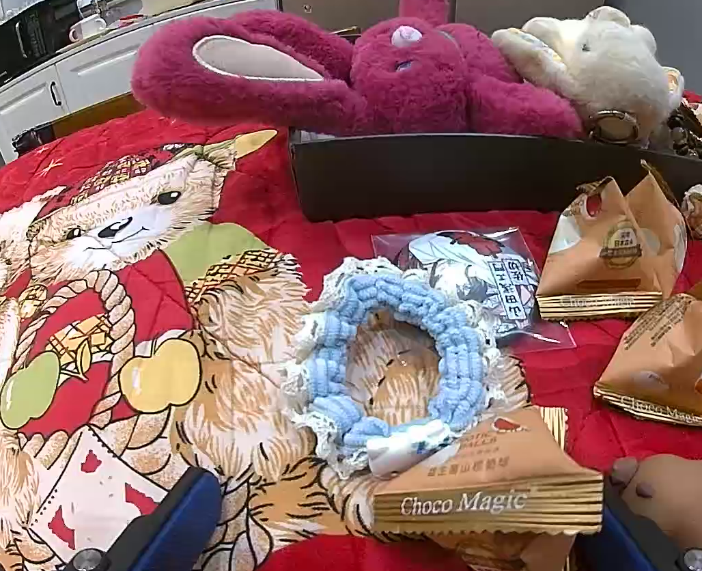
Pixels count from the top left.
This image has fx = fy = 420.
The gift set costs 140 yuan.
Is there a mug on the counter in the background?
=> Yes, a white one.
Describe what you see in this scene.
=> A red quilted cloth printed with a teddy bear and a fruit basket is spread out, with snack packets, a blue lacy ring and a clear plastic packet lying on it. Behind them, plush toys rest in a black box, and white cabinets are visible in the background. The tips of a gripper show at the bottom edge.
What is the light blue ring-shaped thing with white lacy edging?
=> It looks like a knitted or crocheted scrunchie.
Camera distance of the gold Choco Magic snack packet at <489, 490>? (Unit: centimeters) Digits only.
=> 7.1
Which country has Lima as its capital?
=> Peru
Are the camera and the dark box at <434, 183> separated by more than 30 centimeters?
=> No.
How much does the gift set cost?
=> 140 yuan
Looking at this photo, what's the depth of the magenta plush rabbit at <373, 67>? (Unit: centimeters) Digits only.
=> 18.3
